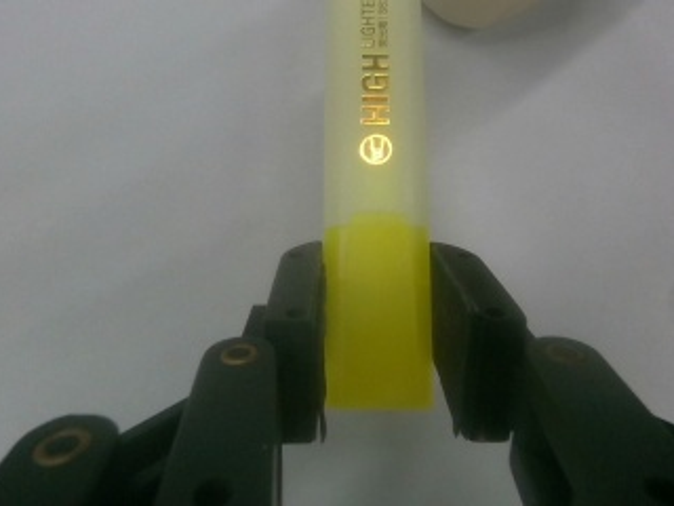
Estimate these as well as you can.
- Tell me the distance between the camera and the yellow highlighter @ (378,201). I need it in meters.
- 0.087 meters
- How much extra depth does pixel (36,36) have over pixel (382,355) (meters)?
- 0.080 meters
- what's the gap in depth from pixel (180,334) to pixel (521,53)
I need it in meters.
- 0.038 meters
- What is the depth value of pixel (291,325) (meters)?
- 0.071 meters
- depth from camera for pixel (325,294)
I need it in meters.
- 0.085 meters
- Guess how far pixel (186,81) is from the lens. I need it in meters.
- 0.161 meters
